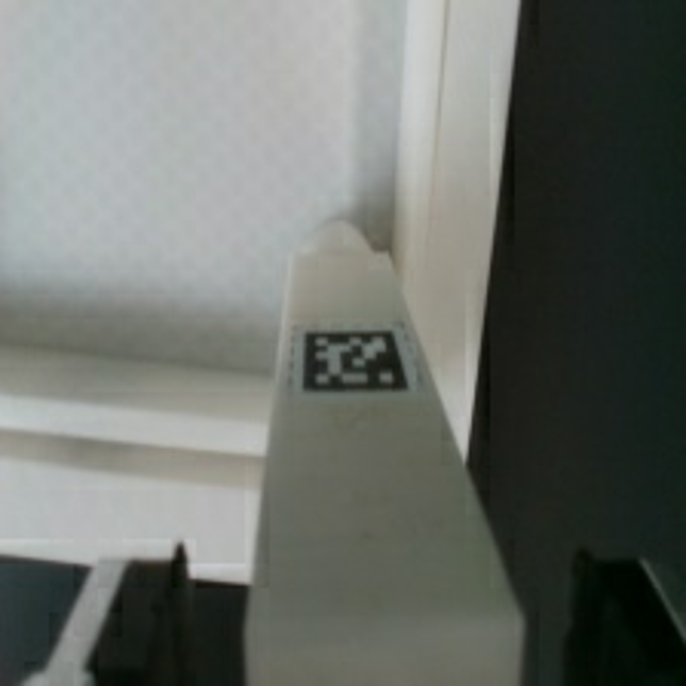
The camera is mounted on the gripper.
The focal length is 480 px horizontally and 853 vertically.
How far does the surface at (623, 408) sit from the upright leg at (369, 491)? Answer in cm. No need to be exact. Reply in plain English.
The segment joining the upright leg at (369, 491) and the surface at (623, 408) has a length of 16 cm.
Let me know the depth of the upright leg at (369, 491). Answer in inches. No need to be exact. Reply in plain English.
The distance from the camera to the upright leg at (369, 491) is 3 in.
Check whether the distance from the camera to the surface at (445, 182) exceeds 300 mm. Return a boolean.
False
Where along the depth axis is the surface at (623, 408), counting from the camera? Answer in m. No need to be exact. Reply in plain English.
The surface at (623, 408) appears at a camera distance of 0.20 m.
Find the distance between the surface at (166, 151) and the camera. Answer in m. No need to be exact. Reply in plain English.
Looking through the camera, the surface at (166, 151) is about 0.16 m away.
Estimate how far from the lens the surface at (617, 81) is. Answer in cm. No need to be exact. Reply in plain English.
The z-distance from the camera to the surface at (617, 81) is 17 cm.
